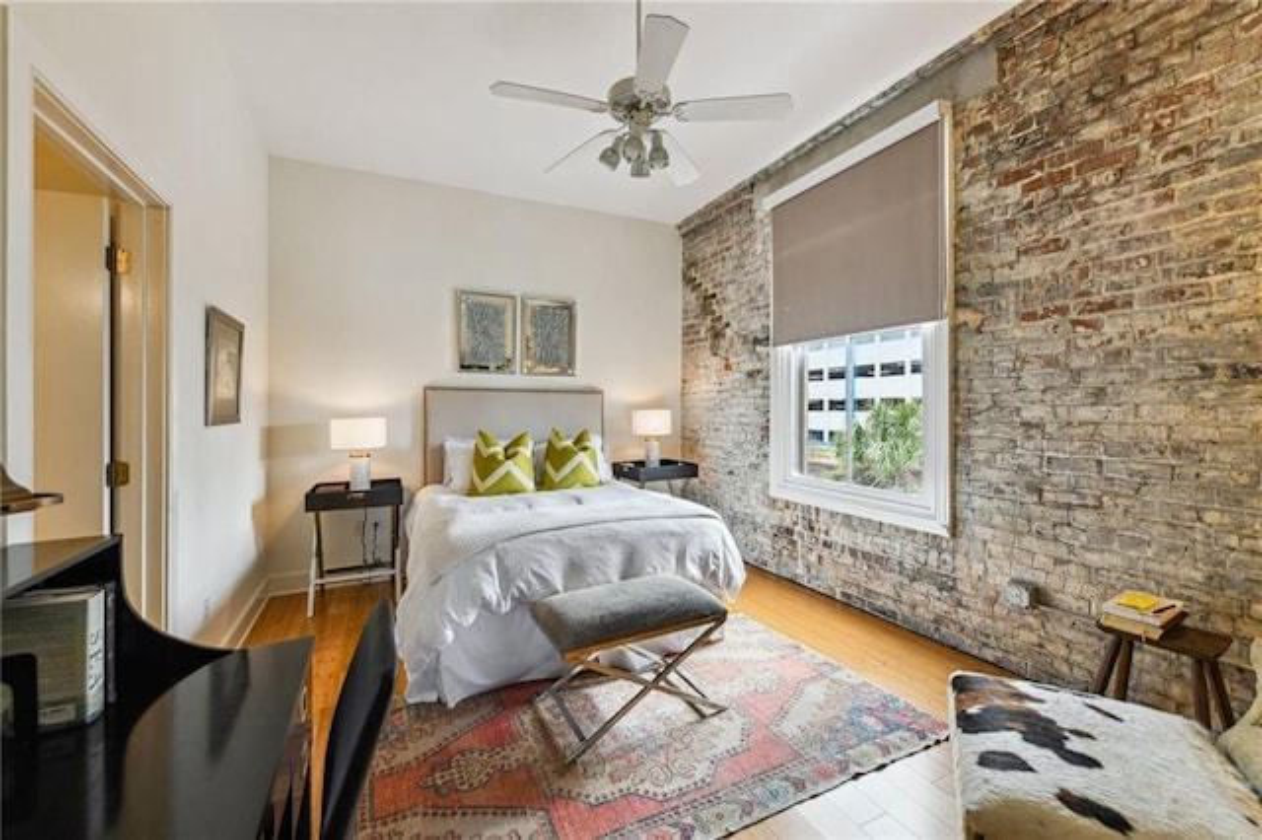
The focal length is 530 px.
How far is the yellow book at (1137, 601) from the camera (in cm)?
183.1
